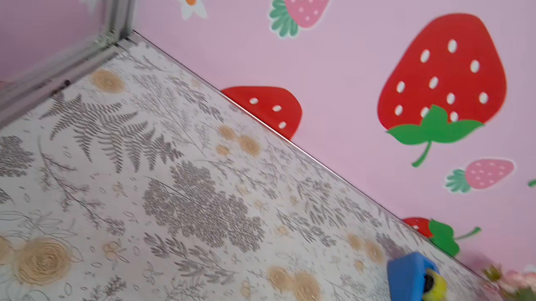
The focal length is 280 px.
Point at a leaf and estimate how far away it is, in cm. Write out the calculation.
Position in the image: (410, 134)
Opposite edges: (391, 134), (425, 134)
Apparent span = 425 - 391 = 34 px
Actual span ≈ 5.1 cm
Depth = focal length * actual span / apparent span = 280 * 5.1 / 34 = 42.0 cm
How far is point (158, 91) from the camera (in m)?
0.400
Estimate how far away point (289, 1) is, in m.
0.369
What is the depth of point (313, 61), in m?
0.411
